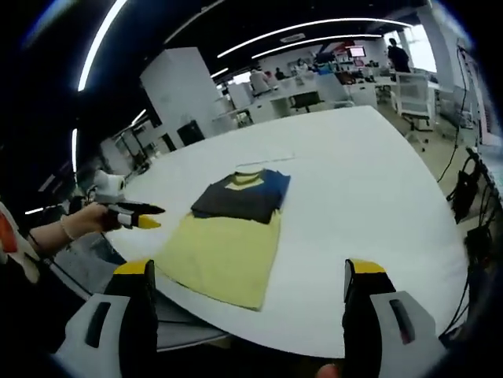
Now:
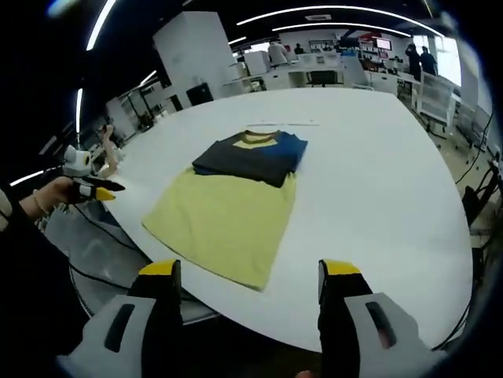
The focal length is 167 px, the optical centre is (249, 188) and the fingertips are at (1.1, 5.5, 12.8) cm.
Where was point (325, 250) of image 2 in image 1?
[312, 269]
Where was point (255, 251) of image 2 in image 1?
[251, 279]
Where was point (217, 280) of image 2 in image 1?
[222, 306]
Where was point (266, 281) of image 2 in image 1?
[262, 302]
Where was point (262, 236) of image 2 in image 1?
[256, 267]
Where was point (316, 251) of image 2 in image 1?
[304, 272]
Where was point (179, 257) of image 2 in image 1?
[188, 289]
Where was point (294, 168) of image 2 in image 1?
[279, 205]
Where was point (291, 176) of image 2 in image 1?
[276, 213]
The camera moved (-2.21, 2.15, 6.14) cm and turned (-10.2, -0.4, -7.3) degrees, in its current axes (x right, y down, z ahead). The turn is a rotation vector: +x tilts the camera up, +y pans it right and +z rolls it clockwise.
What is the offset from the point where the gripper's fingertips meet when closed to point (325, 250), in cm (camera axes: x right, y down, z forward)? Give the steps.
In image 1: (312, 269)
Lens distortion: too large to triangulate
Estimated depth ≈ 22.3 cm
Right of the camera ≈ 11.7 cm
Down from the camera ≈ 9.4 cm
Offset = (right, down, depth) − fingertips = (11.7, 9.4, 22.3) − (1.1, 5.5, 12.8) = (10.6, 3.9, 9.5) cm
Between the fingers? no
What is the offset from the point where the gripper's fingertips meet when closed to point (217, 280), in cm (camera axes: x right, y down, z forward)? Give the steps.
In image 1: (222, 306)
Lens distortion: too large to triangulate
Estimated depth ≈ 23.7 cm
Right of the camera ≈ -5.1 cm
Down from the camera ≈ 14.9 cm
Offset = (right, down, depth) − fingertips = (-5.1, 14.9, 23.7) − (1.1, 5.5, 12.8) = (-6.2, 9.4, 10.9) cm
Between the fingers? no
